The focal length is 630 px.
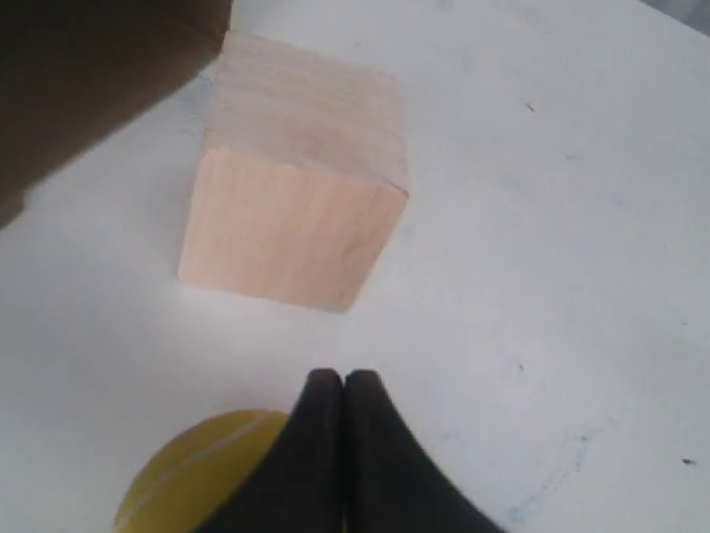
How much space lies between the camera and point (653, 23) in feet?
1.727

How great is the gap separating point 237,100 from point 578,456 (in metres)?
0.161

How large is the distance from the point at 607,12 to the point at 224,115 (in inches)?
17.31

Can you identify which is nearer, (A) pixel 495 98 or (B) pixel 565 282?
(B) pixel 565 282

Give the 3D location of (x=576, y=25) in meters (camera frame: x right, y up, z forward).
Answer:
(0.162, 0.178, 0.473)

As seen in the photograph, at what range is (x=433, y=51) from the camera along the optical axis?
0.376 metres

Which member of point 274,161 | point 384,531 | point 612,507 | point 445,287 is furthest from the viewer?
point 445,287

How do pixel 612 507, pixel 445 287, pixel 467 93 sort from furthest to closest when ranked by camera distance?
pixel 467 93 → pixel 445 287 → pixel 612 507

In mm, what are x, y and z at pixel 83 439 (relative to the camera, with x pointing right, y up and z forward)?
(-72, -46, 170)

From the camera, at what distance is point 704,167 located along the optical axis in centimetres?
38.6

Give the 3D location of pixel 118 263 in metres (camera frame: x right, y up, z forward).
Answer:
(-0.078, 0.001, 0.208)

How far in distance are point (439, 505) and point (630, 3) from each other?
0.574 m

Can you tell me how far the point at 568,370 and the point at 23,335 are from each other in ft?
0.613

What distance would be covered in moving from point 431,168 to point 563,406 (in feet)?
0.407

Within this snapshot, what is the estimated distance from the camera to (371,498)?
0.077 m

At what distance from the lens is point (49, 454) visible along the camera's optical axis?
0.541ft

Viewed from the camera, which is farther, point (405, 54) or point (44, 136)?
point (405, 54)

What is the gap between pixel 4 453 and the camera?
0.530 feet

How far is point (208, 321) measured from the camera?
206 mm

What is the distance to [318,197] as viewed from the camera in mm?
182

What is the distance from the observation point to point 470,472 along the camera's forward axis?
7.98 inches

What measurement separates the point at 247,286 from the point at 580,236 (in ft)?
0.554

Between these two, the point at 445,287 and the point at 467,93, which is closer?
the point at 445,287
